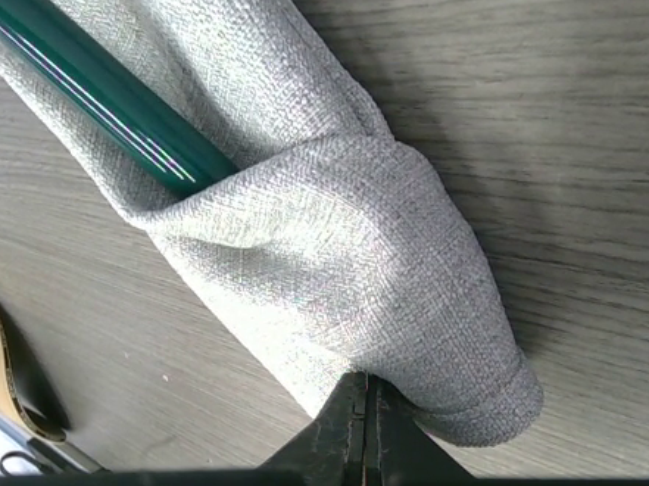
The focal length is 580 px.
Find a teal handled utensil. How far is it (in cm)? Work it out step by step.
Pixel: (165, 145)
Opposite edges: (60, 91), (99, 45)
Apparent span = sqrt((99 - 60)^2 + (91 - 45)^2) = 60 px
Actual span: about 1.3 cm
Distance = focal length * actual span / apparent span = 580 * 1.3 / 60 = 12.6 cm
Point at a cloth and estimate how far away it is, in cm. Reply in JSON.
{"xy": [333, 254], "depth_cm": 11.7}
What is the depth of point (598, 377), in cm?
12.7
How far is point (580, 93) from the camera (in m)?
0.098
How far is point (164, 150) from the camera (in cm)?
12.5
